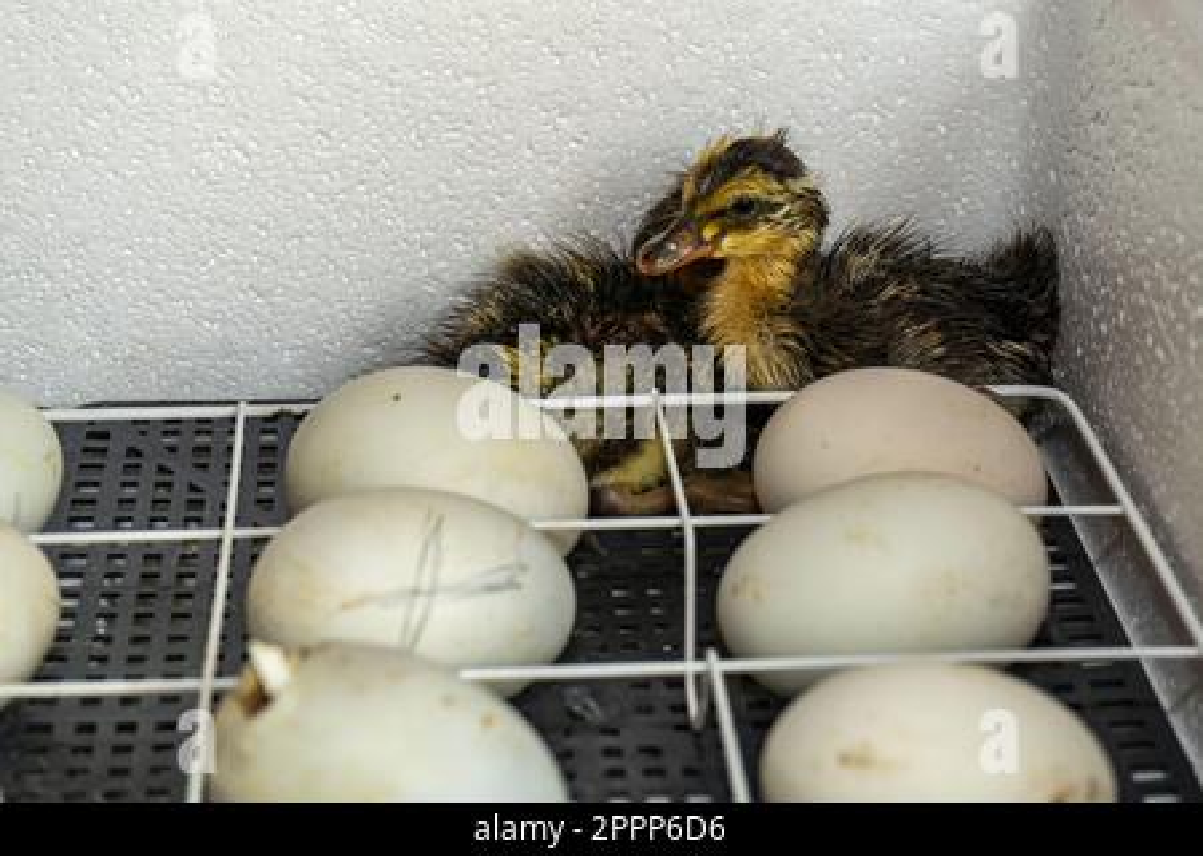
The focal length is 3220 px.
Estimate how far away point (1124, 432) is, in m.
0.673
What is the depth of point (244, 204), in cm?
70.7
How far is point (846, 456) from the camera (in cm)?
62.7
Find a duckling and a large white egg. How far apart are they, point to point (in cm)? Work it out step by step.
Duckling: at (846, 282), depth ≈ 70.6 cm
Large white egg: at (931, 742), depth ≈ 54.9 cm
Difference in the image plane ≈ 8.6 cm
Depth difference = 70.6 − 54.9 = 15.7 cm
Straight-line distance = √(difference in the image plane² + depth difference²) = √(8.6² + 15.7²) = 17.9 cm
